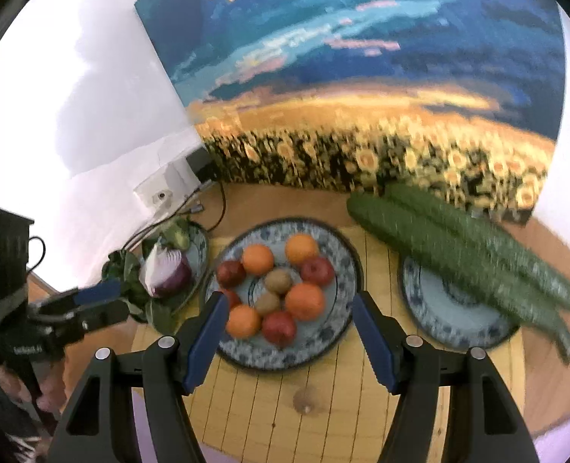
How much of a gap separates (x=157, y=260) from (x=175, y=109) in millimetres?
254

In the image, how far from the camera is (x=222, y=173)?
1.390ft

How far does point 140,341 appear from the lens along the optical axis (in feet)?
0.856

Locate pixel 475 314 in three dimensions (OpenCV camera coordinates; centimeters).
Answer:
(16.9, 7.4, 14.7)

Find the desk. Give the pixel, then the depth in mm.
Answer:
(330,417), 147 mm

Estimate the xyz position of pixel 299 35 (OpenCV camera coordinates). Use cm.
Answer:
(1.2, -19.0, 16.7)

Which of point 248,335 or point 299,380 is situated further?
point 248,335

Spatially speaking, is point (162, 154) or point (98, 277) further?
point (98, 277)

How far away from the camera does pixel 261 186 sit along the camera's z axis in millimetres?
390

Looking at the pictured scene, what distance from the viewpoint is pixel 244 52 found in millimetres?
207

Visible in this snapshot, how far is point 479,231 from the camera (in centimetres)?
14.8

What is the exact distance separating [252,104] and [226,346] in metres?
0.283

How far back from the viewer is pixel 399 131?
0.660ft

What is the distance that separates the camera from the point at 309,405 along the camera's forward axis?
0.160m

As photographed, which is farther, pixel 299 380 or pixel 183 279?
pixel 183 279

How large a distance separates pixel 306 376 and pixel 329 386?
0.076ft

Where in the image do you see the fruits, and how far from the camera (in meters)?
(278, 287), 0.220 meters

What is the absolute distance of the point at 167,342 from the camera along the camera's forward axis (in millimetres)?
70

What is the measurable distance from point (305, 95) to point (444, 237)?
7.80 inches
